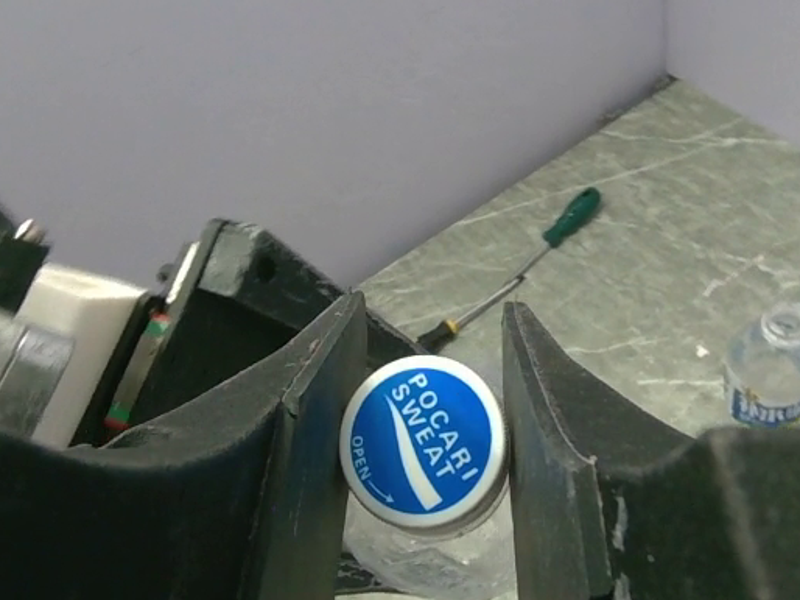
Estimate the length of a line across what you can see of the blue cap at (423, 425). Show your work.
Real size ≈ 2.8 cm
Opposite edges: (423, 356), (423, 529)
Size in pixels = 529 - 356 = 173 px
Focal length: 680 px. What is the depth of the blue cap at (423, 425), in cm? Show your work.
Depth = focal length * real size / size in pixels = 680 * 2.8 / 173 = 11.0 cm
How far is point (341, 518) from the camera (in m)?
0.119
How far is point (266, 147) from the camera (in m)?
0.697
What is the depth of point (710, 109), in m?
0.862
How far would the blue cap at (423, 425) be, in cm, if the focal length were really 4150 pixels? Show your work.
Depth = focal length * real size / size in pixels = 4150 * 2.8 / 173 = 67.2 cm
